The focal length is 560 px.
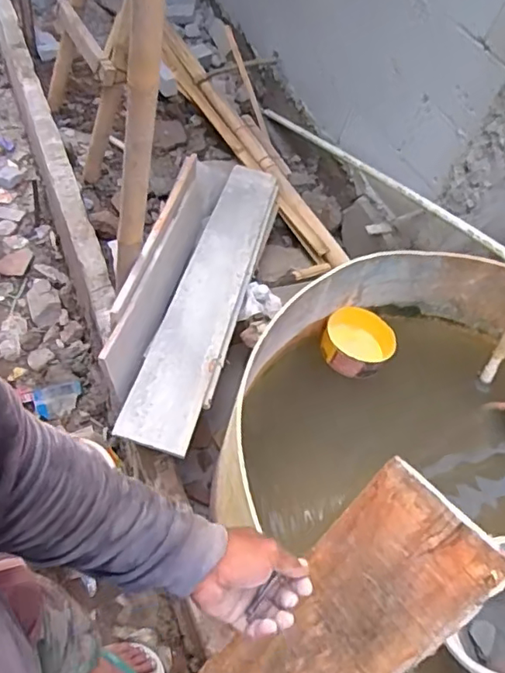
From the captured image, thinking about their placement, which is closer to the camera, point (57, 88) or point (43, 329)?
point (43, 329)

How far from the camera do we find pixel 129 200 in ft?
4.108

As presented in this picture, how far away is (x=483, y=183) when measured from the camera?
1592 millimetres

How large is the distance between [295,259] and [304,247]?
0.178 ft

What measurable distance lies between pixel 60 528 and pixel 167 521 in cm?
10.4

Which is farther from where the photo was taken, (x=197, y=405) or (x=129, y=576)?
(x=197, y=405)

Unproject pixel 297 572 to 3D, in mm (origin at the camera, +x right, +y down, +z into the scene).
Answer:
(44, 253, 630)

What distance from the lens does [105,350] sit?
3.947 ft

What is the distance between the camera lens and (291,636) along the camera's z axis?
2.688ft

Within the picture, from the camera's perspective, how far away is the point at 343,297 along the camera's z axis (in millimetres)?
1437

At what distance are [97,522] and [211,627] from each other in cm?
75.1

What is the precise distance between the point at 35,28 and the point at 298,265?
1.630 m

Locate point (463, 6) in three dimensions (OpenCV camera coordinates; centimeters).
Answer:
(57.7, -92.5, 157.1)

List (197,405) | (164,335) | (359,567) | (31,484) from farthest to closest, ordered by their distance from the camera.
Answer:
1. (164,335)
2. (197,405)
3. (359,567)
4. (31,484)

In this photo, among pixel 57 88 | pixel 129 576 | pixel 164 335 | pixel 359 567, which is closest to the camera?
pixel 129 576

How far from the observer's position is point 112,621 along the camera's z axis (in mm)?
1338

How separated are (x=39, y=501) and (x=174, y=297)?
1064 mm

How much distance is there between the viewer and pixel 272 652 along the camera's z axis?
0.842 meters

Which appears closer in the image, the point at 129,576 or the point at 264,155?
the point at 129,576

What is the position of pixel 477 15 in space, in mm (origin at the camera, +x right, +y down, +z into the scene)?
(599, -877, 1535)

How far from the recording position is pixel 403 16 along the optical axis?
5.807 feet

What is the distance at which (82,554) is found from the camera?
1.620 ft

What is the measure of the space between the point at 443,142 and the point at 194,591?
1.543 m
